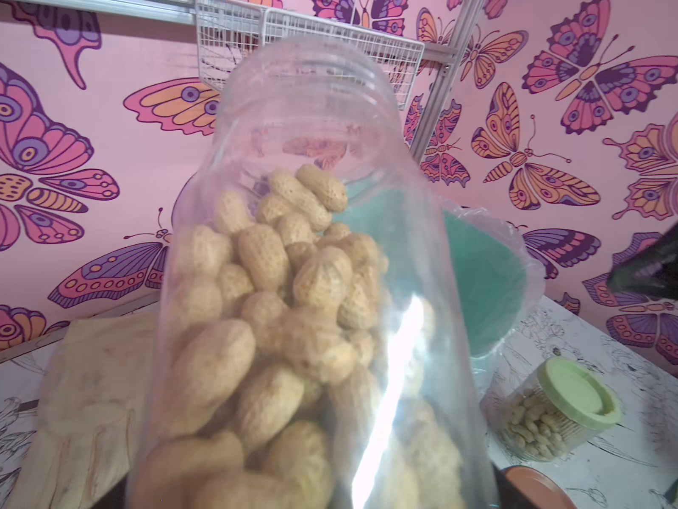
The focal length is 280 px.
Which is farther away in this picture, the point at (93, 464) or the point at (649, 342)? -> the point at (649, 342)
is the point at (523, 166) nearer to camera compared to the point at (643, 394) -> no
Could you estimate how far the point at (491, 350) is from the camera in centimetres? -> 20.9 cm
What depth would a depth sensor at the camera report for the point at (432, 130) in centimetres? -> 84.1 cm
please estimate depth for the point at (81, 251)
Give it in centimetres. -> 38.5 cm
